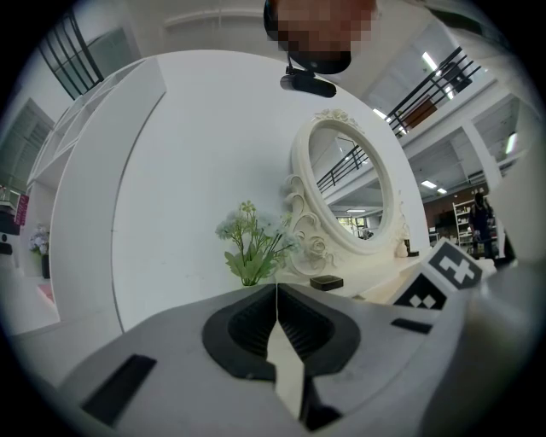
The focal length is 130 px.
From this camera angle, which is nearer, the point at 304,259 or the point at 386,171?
the point at 304,259

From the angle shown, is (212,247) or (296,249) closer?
(296,249)

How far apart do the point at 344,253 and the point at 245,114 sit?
27.03 inches

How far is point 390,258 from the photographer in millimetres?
426

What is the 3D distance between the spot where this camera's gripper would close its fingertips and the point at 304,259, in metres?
0.275

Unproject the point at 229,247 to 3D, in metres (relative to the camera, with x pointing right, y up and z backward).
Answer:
(-0.138, -0.085, -0.373)

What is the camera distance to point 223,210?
1.261 ft

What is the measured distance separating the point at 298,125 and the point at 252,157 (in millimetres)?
286

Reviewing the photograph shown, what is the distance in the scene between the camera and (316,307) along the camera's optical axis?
6.1cm

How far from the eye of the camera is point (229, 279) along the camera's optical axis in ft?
1.166

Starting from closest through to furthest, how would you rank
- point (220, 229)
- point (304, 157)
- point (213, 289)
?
point (220, 229) → point (213, 289) → point (304, 157)

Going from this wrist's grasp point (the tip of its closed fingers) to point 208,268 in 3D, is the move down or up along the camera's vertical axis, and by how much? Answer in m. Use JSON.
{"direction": "down", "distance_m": 0.096}

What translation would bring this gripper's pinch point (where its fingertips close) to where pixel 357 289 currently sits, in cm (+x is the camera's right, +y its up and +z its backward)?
(18.3, -10.8, -13.2)

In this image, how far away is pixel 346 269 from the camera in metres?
0.381

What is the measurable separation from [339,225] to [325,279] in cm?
18.4

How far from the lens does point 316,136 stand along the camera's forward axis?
1.708 ft

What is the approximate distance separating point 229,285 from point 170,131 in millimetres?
655

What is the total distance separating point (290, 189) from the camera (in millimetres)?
406

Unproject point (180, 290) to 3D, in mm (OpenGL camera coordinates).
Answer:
(-293, -223, -317)

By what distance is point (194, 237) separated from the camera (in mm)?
356

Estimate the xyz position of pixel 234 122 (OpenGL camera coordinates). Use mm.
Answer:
(-169, 409, -452)

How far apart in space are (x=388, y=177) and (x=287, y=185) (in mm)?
554

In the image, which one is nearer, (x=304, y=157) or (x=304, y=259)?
(x=304, y=259)

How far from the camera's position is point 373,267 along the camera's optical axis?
402 mm

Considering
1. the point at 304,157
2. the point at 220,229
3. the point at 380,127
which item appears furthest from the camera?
the point at 380,127

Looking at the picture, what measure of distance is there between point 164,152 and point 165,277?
0.459 metres

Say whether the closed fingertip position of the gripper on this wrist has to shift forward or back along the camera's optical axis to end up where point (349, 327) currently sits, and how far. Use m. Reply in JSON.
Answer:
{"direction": "back", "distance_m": 0.068}
